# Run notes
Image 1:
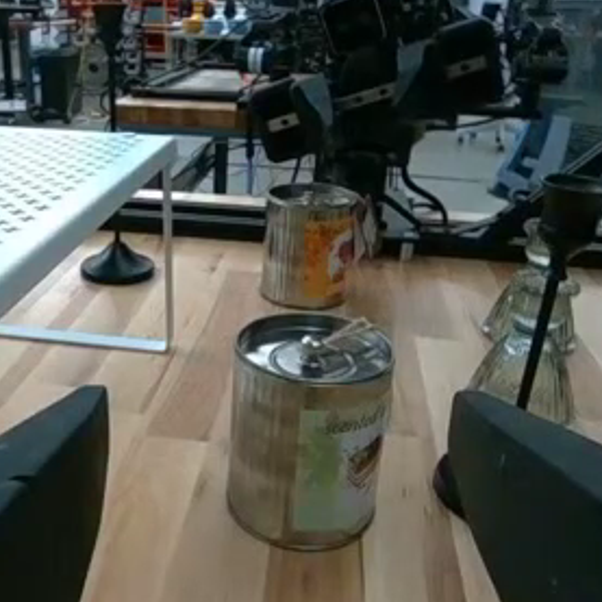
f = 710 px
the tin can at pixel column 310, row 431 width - 7.0 centimeters
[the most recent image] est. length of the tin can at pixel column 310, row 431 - 11.2 centimeters
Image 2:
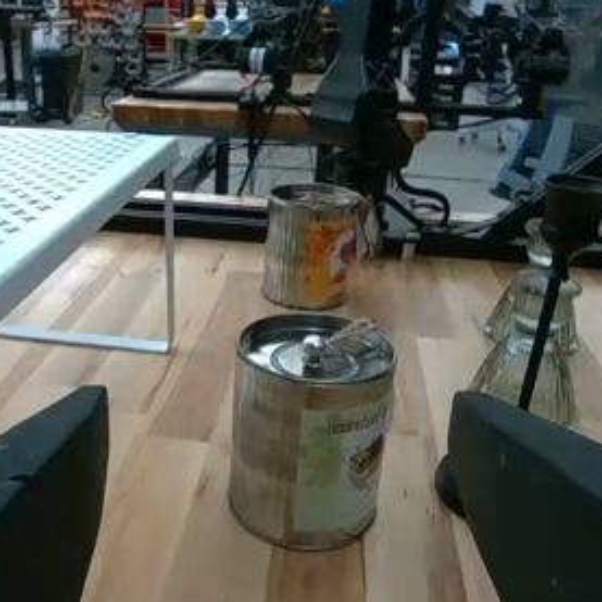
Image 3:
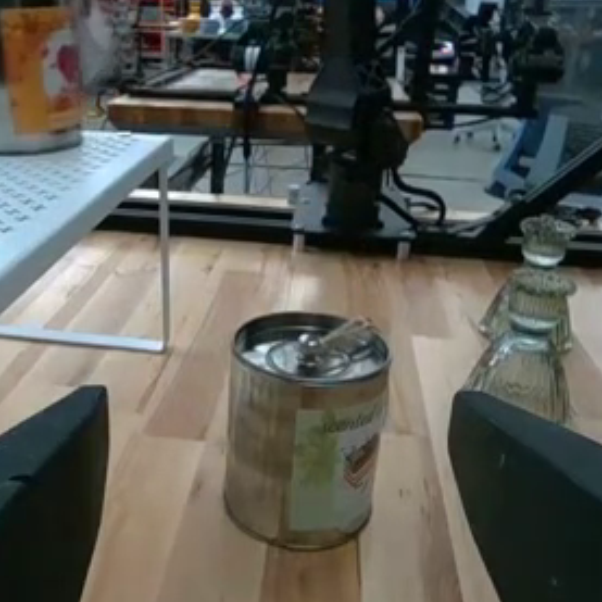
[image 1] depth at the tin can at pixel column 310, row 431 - 30.6 centimeters
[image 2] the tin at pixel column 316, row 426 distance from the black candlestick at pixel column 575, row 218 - 14.7 centimeters
